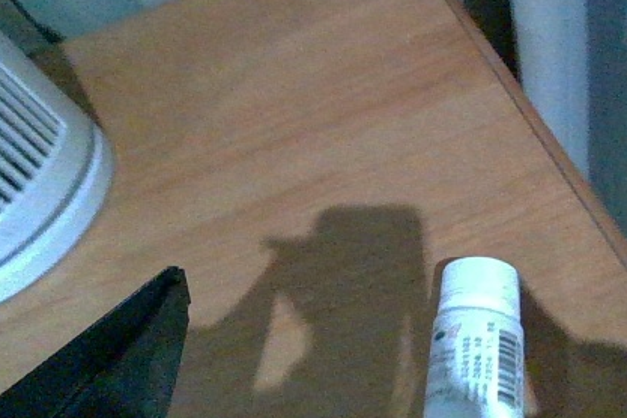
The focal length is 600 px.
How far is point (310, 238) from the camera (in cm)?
26.3
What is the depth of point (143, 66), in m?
0.38
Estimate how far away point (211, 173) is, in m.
0.30
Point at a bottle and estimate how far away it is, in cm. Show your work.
Location: (477, 372)
Edge pixels: (428, 354), (523, 361)
Span in pixels = √((523 - 428)² + (361 - 354)²) = 95 px
True span ≈ 2.9 cm
Distance = focal length × true span / span in pixels = 600 × 2.9 / 95 = 18.3 cm
